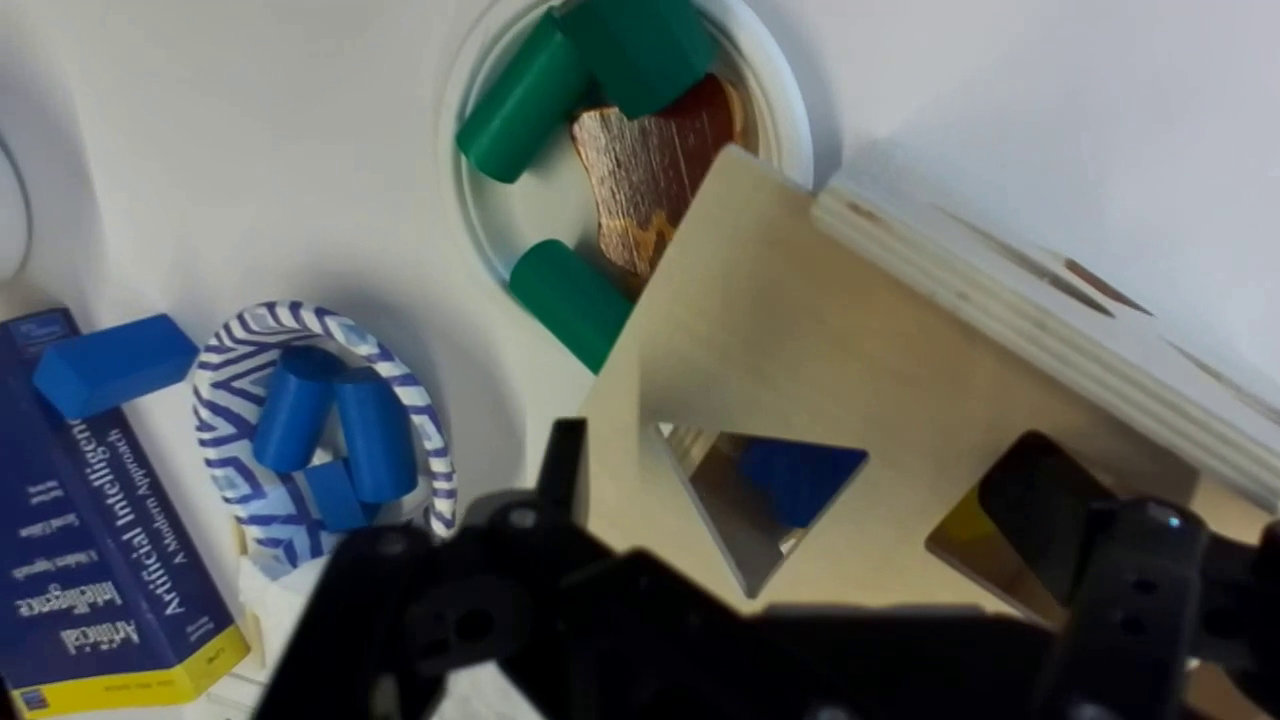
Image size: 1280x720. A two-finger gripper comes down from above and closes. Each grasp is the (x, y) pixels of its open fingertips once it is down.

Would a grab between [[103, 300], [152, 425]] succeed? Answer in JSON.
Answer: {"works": true}

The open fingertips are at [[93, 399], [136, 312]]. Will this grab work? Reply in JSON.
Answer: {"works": true}

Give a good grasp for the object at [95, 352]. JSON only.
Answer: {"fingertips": [[86, 326], [156, 402]]}

